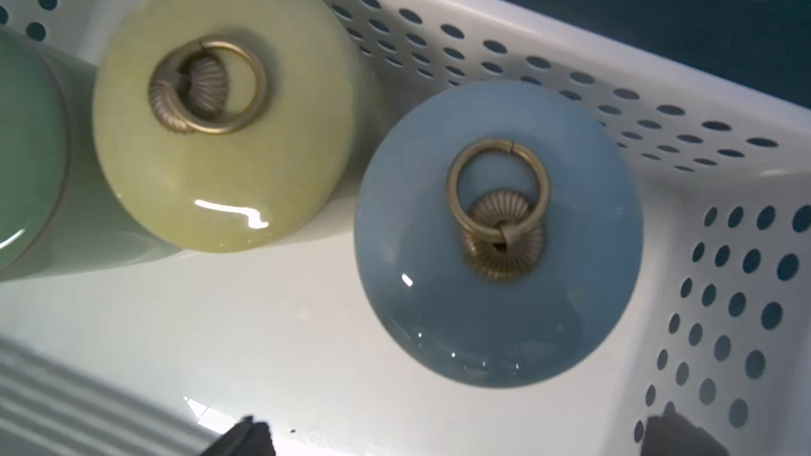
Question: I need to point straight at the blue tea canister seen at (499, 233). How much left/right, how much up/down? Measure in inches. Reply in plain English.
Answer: Slide 0.4 inches to the right and 1.7 inches up.

